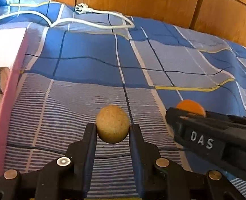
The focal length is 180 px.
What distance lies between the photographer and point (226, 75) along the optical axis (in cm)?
28.6

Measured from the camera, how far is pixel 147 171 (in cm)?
7.7

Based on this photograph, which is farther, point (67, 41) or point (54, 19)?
point (54, 19)

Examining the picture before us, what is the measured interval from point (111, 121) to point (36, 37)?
0.24 m

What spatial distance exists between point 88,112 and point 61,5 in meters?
0.35

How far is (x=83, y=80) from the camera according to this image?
0.22m

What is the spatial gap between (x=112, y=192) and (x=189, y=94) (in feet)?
0.58

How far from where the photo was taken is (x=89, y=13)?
40.5 centimetres

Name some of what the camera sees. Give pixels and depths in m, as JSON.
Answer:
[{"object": "pink-walled tray", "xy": [11, 89], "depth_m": 0.147}, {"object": "round tan-brown fruit", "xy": [112, 124], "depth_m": 0.113}, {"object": "orange", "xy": [191, 106], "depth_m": 0.176}, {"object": "blue checked cloth", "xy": [85, 60], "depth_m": 0.253}]

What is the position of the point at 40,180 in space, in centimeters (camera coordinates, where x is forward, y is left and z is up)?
(6.3, 3.4, -3.5)

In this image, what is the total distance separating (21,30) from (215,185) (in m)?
0.29

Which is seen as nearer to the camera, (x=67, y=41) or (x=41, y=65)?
(x=41, y=65)

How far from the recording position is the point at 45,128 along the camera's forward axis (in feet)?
0.50

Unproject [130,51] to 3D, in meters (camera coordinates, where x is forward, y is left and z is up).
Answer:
(0.309, -0.014, 0.088)

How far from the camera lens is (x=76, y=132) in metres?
0.16

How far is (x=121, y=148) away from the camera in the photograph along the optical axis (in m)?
0.15

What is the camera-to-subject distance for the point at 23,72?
7.93 inches

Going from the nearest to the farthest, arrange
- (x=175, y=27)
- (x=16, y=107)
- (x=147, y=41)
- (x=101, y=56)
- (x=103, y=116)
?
(x=103, y=116)
(x=16, y=107)
(x=101, y=56)
(x=147, y=41)
(x=175, y=27)
